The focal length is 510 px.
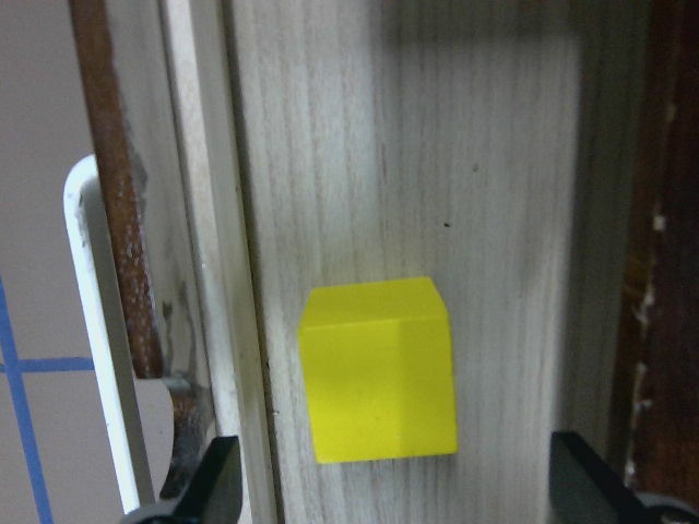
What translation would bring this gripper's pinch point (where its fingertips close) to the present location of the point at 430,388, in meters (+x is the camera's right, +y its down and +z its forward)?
(0.013, -0.017, 0.004)

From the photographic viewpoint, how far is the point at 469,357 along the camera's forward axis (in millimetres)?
214

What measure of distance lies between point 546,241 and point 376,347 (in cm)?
8.8

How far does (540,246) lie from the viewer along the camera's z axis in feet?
0.664

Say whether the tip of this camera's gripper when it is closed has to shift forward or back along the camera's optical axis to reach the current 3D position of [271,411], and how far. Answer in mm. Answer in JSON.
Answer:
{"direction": "forward", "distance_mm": 60}

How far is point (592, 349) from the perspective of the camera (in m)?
0.213

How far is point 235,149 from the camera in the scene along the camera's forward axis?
189 millimetres

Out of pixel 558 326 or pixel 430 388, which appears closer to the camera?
pixel 430 388

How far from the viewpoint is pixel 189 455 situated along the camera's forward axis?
0.535ft

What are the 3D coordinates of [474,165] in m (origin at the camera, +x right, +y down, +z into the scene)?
(0.047, -0.038, 0.195)

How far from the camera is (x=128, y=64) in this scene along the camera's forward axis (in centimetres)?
12.8

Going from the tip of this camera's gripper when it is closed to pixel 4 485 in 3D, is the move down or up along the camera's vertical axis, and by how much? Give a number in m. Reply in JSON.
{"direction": "down", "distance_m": 0.105}

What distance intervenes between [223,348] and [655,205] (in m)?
0.134

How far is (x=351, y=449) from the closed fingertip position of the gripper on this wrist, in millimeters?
17

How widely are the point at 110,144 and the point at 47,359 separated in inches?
11.02

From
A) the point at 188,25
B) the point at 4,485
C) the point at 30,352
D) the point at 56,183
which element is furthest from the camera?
the point at 4,485

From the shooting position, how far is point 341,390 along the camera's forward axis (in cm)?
16.5

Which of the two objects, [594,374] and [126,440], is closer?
[126,440]

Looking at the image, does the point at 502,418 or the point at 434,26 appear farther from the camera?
the point at 502,418

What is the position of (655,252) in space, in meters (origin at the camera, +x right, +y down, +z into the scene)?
(0.069, -0.003, 0.115)

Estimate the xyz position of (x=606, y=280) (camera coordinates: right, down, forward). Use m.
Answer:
(0.103, 0.006, 0.205)

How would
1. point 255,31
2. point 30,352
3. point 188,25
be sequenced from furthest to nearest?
point 30,352 → point 255,31 → point 188,25

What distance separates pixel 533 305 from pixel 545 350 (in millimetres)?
21

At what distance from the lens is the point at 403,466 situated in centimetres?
22.7

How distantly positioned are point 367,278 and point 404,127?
2.41 inches

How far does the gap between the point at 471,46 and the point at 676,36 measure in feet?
0.296

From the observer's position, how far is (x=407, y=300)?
0.177 m
